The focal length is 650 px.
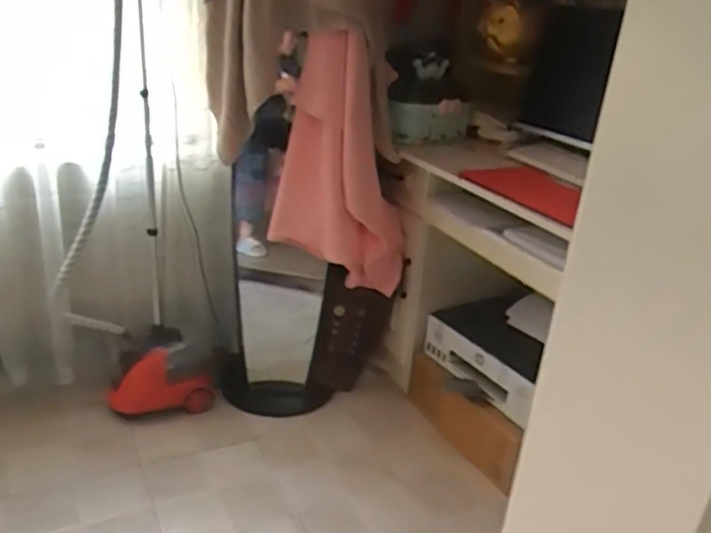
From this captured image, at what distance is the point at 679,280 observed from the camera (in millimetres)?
752

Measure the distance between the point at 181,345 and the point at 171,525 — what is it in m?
0.531

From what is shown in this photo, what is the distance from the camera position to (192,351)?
185.9 cm

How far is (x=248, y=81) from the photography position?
1.623 metres

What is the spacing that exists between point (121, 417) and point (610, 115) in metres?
1.494

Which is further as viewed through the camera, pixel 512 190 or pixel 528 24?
pixel 528 24

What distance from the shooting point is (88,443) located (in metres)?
1.641

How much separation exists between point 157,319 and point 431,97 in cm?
98.7

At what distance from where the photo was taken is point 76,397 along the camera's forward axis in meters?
1.778

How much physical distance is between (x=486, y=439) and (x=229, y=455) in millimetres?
683

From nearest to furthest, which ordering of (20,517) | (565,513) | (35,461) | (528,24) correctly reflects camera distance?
(565,513) < (20,517) < (35,461) < (528,24)

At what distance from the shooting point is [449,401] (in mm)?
1823

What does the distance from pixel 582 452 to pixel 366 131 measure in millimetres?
1013

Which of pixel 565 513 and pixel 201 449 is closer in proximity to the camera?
pixel 565 513

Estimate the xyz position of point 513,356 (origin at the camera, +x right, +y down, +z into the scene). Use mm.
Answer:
(454, 258, 1882)

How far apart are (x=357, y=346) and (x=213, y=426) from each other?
0.471 meters

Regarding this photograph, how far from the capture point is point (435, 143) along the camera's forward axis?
69.65 inches

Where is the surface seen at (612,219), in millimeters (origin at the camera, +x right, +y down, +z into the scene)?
(282, -51, 717)

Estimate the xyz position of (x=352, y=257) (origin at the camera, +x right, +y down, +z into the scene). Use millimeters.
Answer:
(-8, -24, 1744)

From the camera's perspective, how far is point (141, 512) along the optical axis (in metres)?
1.484

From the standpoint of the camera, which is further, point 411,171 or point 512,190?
point 411,171

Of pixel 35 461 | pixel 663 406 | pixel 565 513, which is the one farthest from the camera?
pixel 35 461

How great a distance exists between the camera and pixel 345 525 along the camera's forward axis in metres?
1.512
